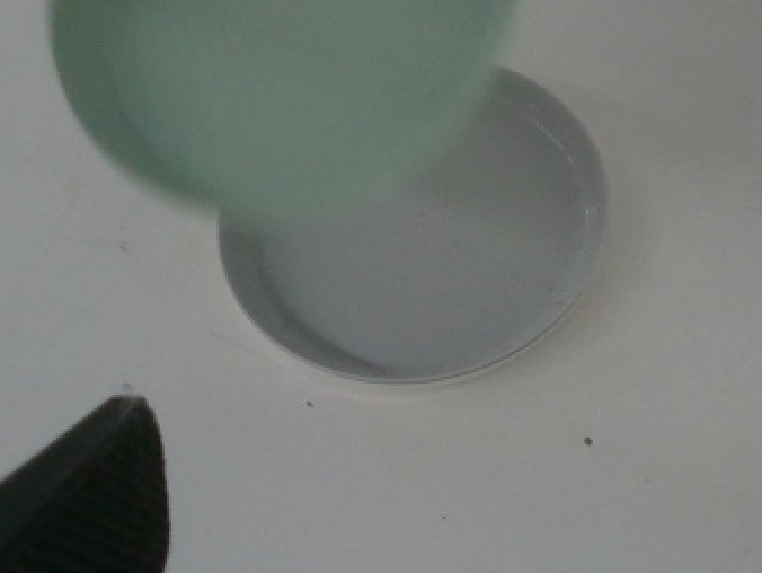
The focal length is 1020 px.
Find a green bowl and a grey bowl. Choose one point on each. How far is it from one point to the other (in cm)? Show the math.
Green bowl: at (282, 14), depth ≈ 40.8 cm
Grey bowl: at (442, 271), depth ≈ 47.7 cm
Difference across the image ≈ 12.6 cm
Depth difference = 47.7 - 40.8 = 6.9 cm
Total distance = √(difference across the image² + depth difference²) = √(12.6² + 6.9²) = 14.4 cm
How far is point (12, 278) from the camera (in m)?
0.502
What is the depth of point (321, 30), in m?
0.407
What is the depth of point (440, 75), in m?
0.396
